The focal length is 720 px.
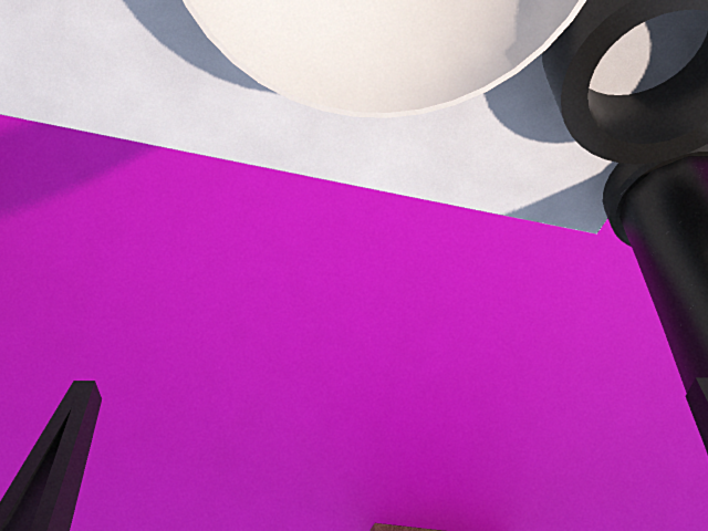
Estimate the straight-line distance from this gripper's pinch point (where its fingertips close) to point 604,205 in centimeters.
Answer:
40.2

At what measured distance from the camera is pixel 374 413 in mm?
2184

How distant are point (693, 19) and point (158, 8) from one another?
28.7 centimetres

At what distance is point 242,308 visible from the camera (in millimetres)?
1830

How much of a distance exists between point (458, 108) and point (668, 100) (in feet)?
0.383

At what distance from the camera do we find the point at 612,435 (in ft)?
7.548

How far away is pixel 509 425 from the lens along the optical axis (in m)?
2.248

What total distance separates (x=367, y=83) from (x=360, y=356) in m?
1.650

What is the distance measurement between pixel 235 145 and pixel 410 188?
11.7 centimetres

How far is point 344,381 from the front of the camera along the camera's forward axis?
81.25 inches

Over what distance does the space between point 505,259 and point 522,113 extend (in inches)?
51.94

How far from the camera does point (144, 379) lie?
204.0 centimetres

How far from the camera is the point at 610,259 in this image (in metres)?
1.735

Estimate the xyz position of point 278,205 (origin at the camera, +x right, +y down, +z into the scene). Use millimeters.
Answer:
(-167, -133, 1589)

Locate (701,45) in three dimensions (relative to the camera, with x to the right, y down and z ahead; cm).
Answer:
(19.2, -12.2, 40.5)

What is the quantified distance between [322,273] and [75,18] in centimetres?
137.3

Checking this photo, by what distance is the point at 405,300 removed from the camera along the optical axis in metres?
1.823

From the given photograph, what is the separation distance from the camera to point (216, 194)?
156.2 centimetres

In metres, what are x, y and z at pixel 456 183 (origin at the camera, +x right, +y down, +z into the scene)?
(0.066, -0.053, 0.472)
